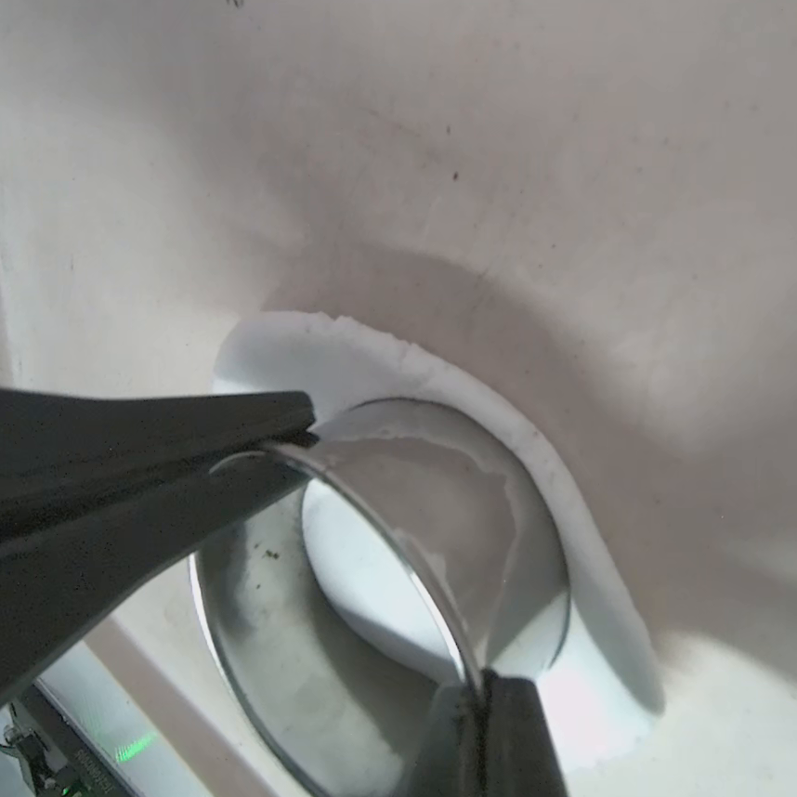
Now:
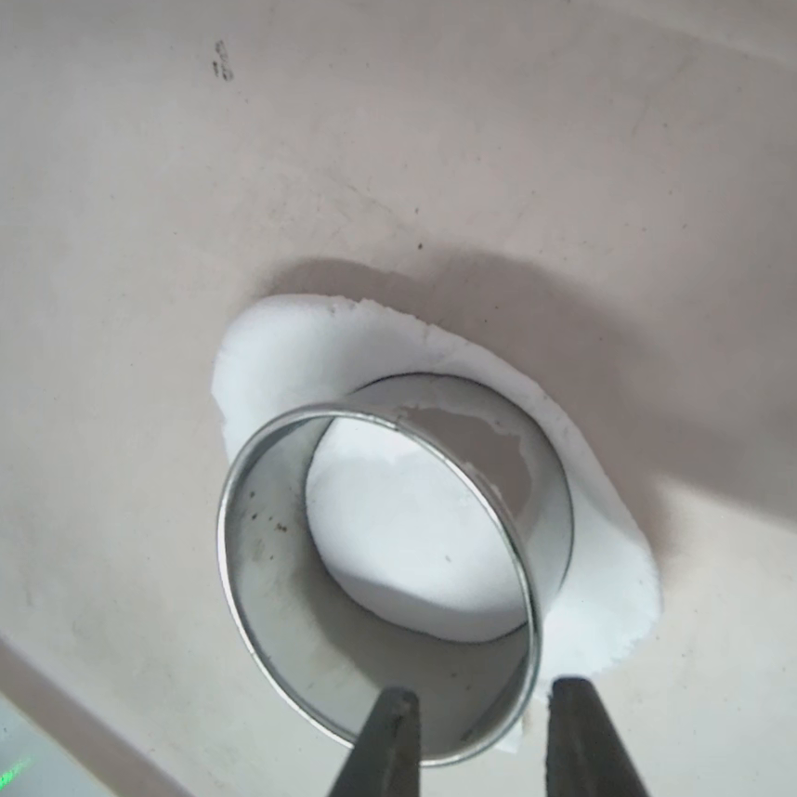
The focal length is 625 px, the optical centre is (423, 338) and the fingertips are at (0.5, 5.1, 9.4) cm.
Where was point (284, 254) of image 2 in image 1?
[312, 206]
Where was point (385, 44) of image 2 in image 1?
out of view
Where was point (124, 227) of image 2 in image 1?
[164, 194]
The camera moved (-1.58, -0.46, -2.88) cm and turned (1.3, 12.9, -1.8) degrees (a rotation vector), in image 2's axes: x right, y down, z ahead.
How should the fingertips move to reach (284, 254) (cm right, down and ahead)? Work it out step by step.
In image 1: (312, 206)
Lens distortion: small
Without the rotation = (312, 206) rotated by (-1.3, -12.9, 1.8) degrees = (163, 206)
Disparity in x = 163 - 284 = -121 px
Pixels from centre = 163 - 423 = -260 px
Depth = (focal length * move right - pixels from centre * move ahead) / disparity = (625 * (-1.58) - (-260) * (-2.88)) / (-121) = (-987.5 - 748.8) / (-121) = -1736.3 / (-121) = 14.3 cm
Right of the camera = (x - centre x) * depth / focal length = (284 - 423) * 14.3 / 625 = -3.2 cm
Down from the camera = (y - centre y) * depth / focal length = (254 - 338) * 14.3 / 625 = -1.9 cm
Offset = (right, down, depth) - fingertips = (-3.2, -1.9, 14.3) - (0.5, 5.1, 9.4) = (-3.7, -7.0, 4.9) cm
If I closed now, would that point be between the fingertips? no
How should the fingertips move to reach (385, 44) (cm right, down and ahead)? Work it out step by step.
In image 1: out of view, so can't triangulate
Depth: about 12.2 cm
Right of the camera: about -0.7 cm
Down from the camera: about -5.4 cm
Offset = (right, down, depth) - fingertips = (-0.7, -5.4, 12.2) - (0.5, 5.1, 9.4) = (-1.2, -10.5, 2.8) cm
If I closed now, would that point be between the fingertips? no
